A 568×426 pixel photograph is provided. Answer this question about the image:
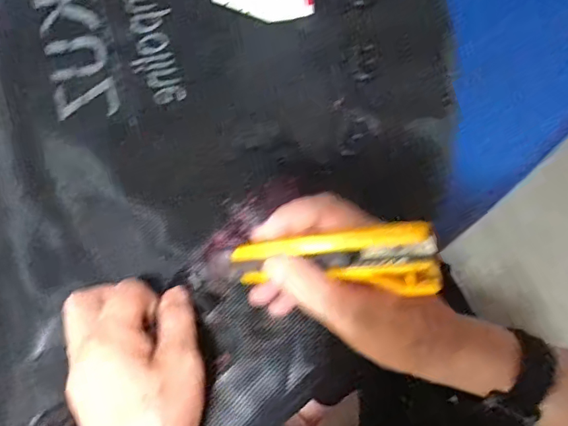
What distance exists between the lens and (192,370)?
0.960 ft

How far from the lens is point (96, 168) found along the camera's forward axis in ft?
1.30

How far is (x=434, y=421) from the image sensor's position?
51.6cm

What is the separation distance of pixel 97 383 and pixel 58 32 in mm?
318

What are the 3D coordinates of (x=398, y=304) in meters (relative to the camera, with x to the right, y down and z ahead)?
(0.069, 0.055, 0.305)

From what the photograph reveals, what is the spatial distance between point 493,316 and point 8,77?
120.7cm

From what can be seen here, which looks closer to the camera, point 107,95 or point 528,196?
point 107,95

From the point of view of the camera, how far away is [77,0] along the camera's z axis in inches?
17.79

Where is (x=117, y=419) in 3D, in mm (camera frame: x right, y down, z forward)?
(-92, 114, 273)

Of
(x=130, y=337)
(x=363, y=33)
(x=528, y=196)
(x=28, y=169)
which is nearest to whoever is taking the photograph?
(x=130, y=337)

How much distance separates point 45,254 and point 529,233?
3.604ft

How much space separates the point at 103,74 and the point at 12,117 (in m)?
0.08

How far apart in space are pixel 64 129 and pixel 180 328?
202 mm

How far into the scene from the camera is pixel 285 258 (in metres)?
0.31

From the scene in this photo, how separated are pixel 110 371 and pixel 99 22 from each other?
32.0 centimetres

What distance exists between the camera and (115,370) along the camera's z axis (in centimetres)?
27.8

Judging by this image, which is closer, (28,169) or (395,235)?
(395,235)

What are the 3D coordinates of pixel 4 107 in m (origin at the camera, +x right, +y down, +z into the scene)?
(-0.233, -0.088, 0.410)

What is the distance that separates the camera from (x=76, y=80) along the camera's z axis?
1.388 feet

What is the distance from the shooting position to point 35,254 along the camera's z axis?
371 millimetres

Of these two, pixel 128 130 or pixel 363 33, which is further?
pixel 363 33

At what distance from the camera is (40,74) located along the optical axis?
16.63 inches

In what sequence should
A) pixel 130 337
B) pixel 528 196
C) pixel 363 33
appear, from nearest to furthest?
pixel 130 337 → pixel 363 33 → pixel 528 196
